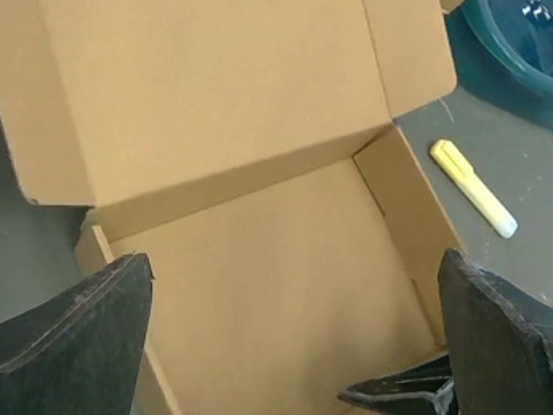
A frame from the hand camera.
[request] Guess how far the point at [302, 294] is from the lens. Use mm. Just the number.
[reply] 483
[request] Depth ordering question: the point at [361, 196] in front of the point at [159, 161] relative to the camera?
[reply] No
[request] I need to know which of the point at [258, 393] and the point at [425, 322] is farther from the camera.
[reply] point at [425, 322]
[request] How much distance lies between the point at [459, 196] and the point at [302, 294], point to point in mm? Just the number.
[reply] 220
[request] Is it the point at [459, 196] or the point at [135, 404] that's closer to the camera?
[reply] point at [135, 404]
